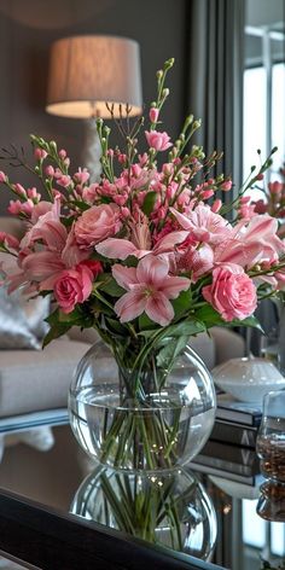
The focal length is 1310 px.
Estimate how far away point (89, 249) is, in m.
2.168
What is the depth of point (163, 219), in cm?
217.3
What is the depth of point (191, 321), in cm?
223.2
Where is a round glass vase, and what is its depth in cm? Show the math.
Location: (141, 407)
Opposite edges: (69, 405), (214, 409)
Size in pixels = sqrt((214 - 69)**2 + (409 - 405)**2) = 145 px
Real size ~ 25.7 cm
Distance from the camera = focal length * real size / size in pixels = 1310 * 25.7 / 145 = 232.2 cm
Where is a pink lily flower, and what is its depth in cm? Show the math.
Location: (135, 250)
Opposite edges: (98, 251), (186, 237)
Size in pixels = sqrt((186 - 98)**2 + (251 - 237)**2) = 89 px
Real size ~ 14.4 cm
Distance from the camera = focal length * real size / size in pixels = 1310 * 14.4 / 89 = 212.0 cm
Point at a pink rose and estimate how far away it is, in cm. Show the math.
Location: (231, 292)
Opposite edges: (219, 266), (244, 318)
Size in pixels = sqrt((244 - 219)**2 + (318 - 266)**2) = 58 px
Real size ~ 9.3 cm
Distance from the camera = focal length * real size / size in pixels = 1310 * 9.3 / 58 = 210.1 cm
